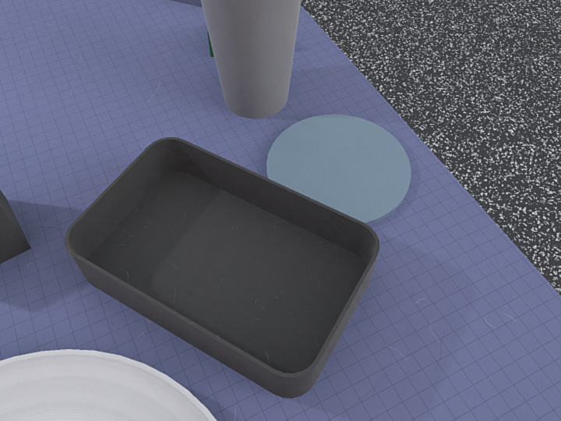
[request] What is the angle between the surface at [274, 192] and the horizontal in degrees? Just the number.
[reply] 90
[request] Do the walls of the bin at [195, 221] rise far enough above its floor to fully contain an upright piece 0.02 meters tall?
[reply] yes
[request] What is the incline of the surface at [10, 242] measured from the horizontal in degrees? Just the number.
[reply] 90
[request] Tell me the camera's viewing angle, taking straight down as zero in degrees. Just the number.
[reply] 35
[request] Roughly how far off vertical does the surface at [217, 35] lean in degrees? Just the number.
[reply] 5
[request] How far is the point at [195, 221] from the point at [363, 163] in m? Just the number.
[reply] 0.12
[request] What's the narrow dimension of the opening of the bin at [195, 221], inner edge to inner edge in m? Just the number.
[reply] 0.09
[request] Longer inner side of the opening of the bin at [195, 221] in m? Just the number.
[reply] 0.15
